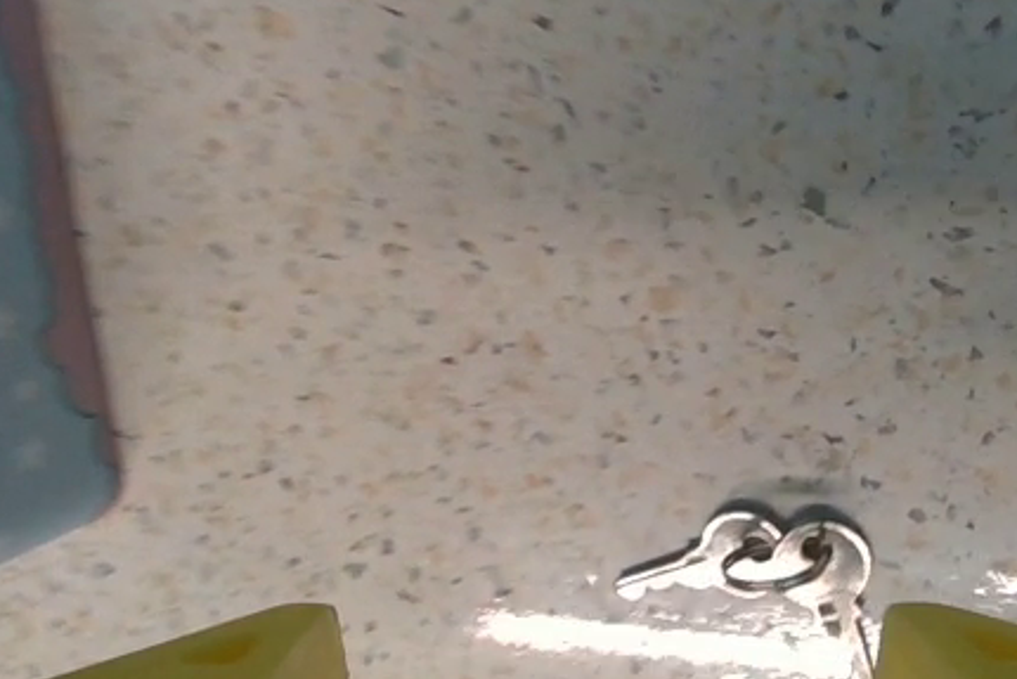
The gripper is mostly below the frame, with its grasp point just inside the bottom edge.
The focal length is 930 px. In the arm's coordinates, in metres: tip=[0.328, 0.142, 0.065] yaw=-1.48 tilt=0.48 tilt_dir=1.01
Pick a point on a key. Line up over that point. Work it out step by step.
Key: pixel (741, 533)
Where the gripper would land: (740, 473)
Error right in the picture ≈ 0.001 m
Error up in the picture ≈ -0.010 m
Picture right, in the arm's axes = (cos(yaw), sin(yaw)) = (cos(-1.48), sin(-1.48)) = (0.091, -0.996)
Picture up, in the arm's axes = (-sin(yaw), cos(yaw)) = (0.996, 0.091)
Move = error right × picture right + error up × picture up = 0.001 × (0.091, -0.996) + (-0.010) × (0.996, 0.091) = (-0.010, -0.002) m
Goal = tip + move = (0.328, 0.142) + (-0.010, -0.002) = (0.318, 0.140) m
Length of the move = √((-0.010)² + (-0.002)²) = 0.010 m
Lined up already (within 0.02 m)? 0.010 < 0.02, so yes
